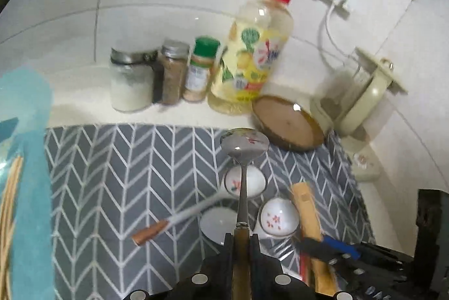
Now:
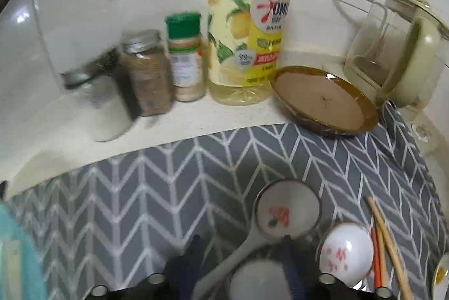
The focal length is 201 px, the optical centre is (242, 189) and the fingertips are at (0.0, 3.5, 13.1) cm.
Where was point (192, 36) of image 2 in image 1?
[209, 57]
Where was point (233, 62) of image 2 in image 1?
[231, 84]
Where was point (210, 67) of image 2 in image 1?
[214, 82]
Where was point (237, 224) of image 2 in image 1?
[211, 184]
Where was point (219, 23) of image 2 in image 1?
[230, 55]
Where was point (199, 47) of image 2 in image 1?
[211, 66]
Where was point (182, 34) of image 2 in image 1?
[203, 53]
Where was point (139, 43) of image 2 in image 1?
[174, 52]
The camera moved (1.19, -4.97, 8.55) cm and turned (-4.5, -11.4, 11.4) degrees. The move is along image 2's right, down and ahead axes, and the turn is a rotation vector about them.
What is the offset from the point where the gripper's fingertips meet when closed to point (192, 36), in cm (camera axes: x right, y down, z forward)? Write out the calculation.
In image 1: (209, 57)
Lens distortion: too large to triangulate
Depth by eye ≈ 16.2 cm
Right of the camera ≈ -5.2 cm
Down from the camera ≈ -16.1 cm
Offset = (right, down, depth) - fingertips = (-5.2, -16.1, 16.2) - (0.0, 3.5, 13.1) = (-5.2, -19.6, 3.1) cm
Between the fingers? no
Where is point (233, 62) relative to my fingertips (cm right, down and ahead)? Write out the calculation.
In image 1: (231, 84)
Lens distortion: too large to triangulate
Depth by eye ≈ 18.0 cm
Right of the camera ≈ -0.9 cm
Down from the camera ≈ -13.3 cm
Offset = (right, down, depth) - fingertips = (-0.9, -13.3, 18.0) - (0.0, 3.5, 13.1) = (-0.9, -16.8, 4.9) cm
Between the fingers? no
